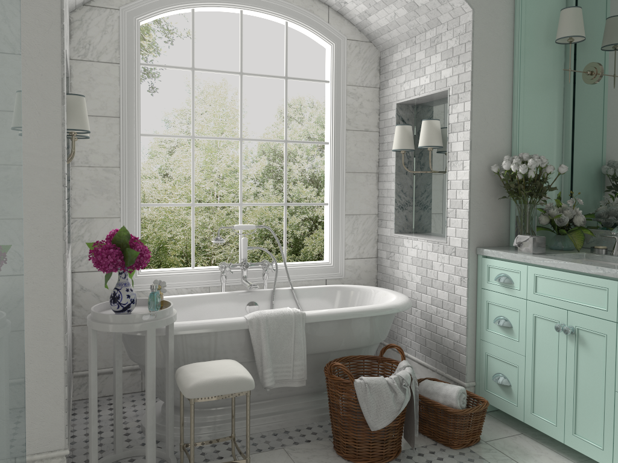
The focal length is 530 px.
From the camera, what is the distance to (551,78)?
380 cm

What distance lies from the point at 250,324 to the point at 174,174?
20.8 feet

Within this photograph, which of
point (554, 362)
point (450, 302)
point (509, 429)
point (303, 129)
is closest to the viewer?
point (554, 362)

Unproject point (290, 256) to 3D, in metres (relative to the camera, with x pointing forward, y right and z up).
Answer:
(9.92, -0.34, -0.88)

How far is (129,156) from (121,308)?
1.50m

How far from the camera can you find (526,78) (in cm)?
371

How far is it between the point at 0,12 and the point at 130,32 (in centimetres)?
295

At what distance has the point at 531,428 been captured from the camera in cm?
344

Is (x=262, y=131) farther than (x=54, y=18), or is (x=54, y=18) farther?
(x=262, y=131)

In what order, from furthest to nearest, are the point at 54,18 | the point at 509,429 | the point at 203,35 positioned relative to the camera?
the point at 203,35 → the point at 509,429 → the point at 54,18

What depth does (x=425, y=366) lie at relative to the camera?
412cm

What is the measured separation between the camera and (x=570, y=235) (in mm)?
3437

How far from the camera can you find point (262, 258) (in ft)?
31.8

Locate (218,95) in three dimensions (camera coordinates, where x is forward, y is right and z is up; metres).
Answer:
(9.28, -1.58, 1.97)

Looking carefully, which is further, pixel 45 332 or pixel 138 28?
pixel 138 28

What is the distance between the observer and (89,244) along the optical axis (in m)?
2.79

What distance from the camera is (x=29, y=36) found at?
2.57 metres

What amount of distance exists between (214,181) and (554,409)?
7136 mm

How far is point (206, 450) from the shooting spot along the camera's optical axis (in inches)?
123

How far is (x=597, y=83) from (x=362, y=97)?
1.81m

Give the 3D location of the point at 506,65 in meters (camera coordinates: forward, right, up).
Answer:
(3.71, 1.37, 1.00)

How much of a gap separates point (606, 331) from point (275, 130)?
24.8ft
